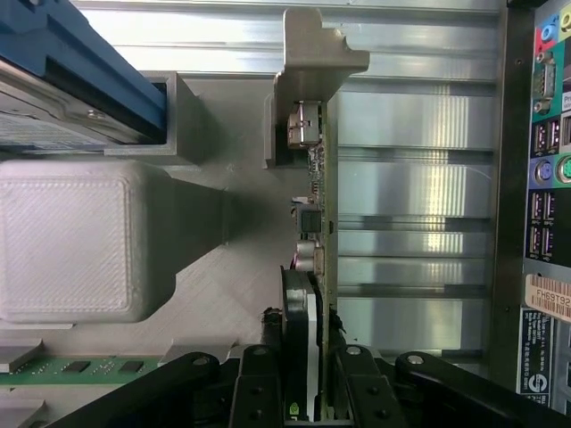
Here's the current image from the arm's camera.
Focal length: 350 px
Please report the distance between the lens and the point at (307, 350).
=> 0.118 meters.
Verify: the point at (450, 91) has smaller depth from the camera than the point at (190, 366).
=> Nope.
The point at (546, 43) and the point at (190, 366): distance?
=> 0.219 meters.
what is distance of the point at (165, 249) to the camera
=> 0.068 meters.
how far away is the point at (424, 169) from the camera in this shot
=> 0.204 meters.
